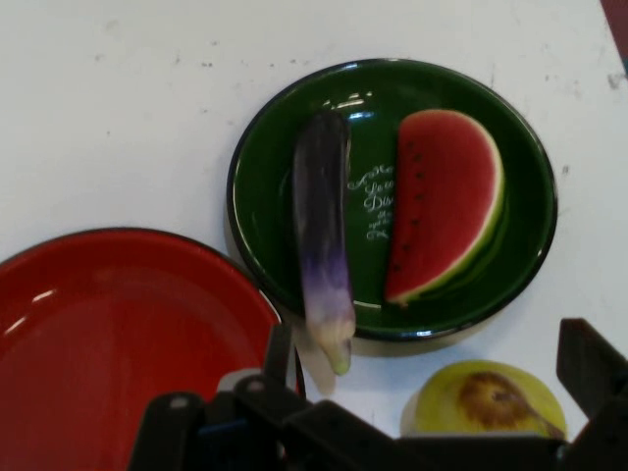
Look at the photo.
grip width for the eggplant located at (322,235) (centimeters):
3.0
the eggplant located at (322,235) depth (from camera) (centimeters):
36.2
